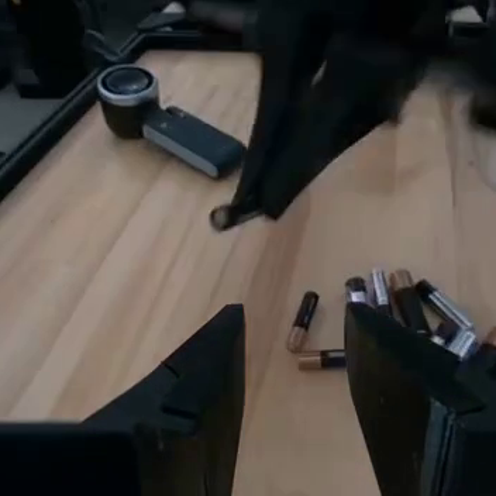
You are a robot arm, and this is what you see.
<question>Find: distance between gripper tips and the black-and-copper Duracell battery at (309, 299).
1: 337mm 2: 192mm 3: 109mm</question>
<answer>2: 192mm</answer>
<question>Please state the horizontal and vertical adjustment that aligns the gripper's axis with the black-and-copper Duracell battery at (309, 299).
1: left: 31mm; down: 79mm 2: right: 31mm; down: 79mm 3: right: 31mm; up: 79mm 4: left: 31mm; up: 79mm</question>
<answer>2: right: 31mm; down: 79mm</answer>
